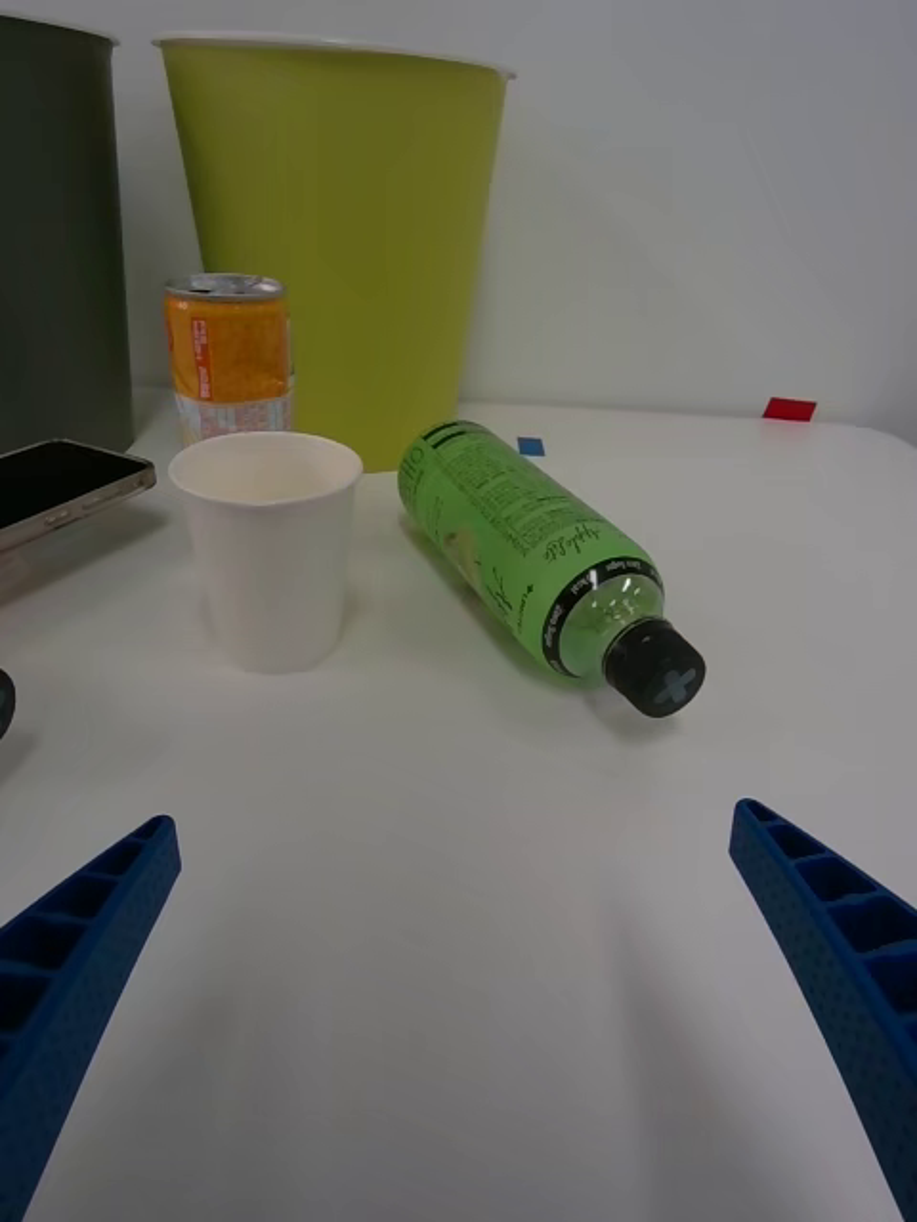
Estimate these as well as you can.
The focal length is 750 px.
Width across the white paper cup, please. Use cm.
I'd put it at 6.3 centimetres.
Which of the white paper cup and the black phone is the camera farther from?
The black phone lies farther out.
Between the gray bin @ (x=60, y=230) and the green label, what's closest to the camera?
The green label is closer.
